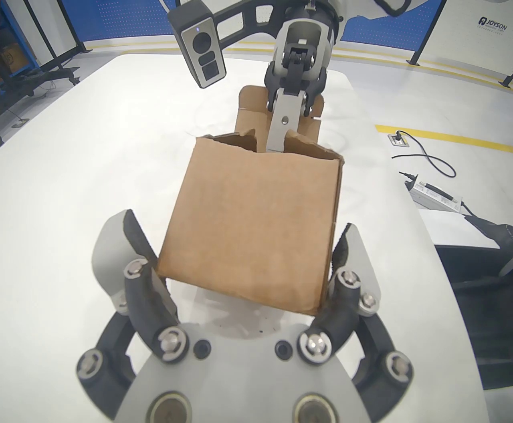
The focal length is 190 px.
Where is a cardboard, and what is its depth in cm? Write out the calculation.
Position in the image: (251, 226)
Endpoints: (185, 174), (335, 216)
Size in the image = sqrt((335 - 185)^2 + (216 - 174)^2) = 156 px
Real size: about 8.5 cm
Depth = focal length * real size / size in the image = 190 * 8.5 / 156 = 10.4 cm
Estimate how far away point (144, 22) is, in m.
2.18
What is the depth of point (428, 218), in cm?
52.2
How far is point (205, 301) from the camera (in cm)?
15.5
